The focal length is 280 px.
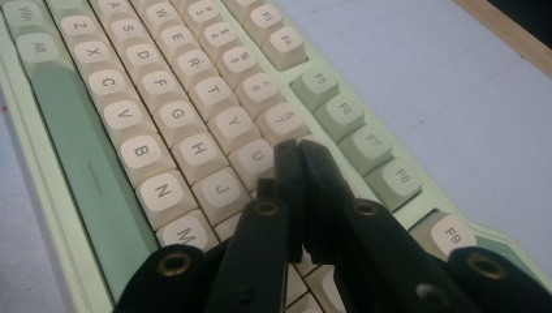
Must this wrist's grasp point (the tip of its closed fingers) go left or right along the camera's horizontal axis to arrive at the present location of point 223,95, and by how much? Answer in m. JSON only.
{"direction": "left", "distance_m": 0.031}

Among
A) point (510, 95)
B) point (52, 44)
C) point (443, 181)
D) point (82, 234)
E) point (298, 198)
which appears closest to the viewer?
point (298, 198)

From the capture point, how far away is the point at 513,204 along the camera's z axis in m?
0.17

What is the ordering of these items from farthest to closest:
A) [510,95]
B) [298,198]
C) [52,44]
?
[510,95]
[52,44]
[298,198]

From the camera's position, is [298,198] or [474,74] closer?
[298,198]

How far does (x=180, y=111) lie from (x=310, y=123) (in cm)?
5.7

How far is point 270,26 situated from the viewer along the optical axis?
14.2cm

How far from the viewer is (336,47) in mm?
205

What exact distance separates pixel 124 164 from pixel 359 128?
0.319ft

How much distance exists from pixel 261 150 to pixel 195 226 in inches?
1.51

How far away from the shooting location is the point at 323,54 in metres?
0.20

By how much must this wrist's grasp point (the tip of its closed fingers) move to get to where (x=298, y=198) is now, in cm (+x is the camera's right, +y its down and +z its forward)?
(-0.2, 0.8, -3.3)

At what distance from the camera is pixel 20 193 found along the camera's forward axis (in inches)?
4.66

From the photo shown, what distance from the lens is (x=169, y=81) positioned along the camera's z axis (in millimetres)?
123

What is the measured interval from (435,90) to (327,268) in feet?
0.57

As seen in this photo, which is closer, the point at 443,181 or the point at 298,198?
the point at 298,198

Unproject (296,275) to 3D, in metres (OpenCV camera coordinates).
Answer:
(0.007, 0.037, 0.088)

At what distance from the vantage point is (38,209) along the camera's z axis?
0.384 feet

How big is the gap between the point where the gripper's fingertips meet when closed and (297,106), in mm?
34

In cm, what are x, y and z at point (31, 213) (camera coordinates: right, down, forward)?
(-10.0, 2.3, 11.6)

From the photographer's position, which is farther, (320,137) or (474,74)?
(474,74)

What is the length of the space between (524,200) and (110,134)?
229mm

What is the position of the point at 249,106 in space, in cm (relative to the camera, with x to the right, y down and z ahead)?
(-1.0, -2.2, 12.4)

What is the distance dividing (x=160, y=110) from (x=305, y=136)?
61 mm

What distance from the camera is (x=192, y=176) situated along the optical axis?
107mm

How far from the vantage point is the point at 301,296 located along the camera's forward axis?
9.1cm

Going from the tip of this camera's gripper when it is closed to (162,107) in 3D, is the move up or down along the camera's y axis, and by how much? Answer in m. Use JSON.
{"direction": "up", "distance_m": 0.024}
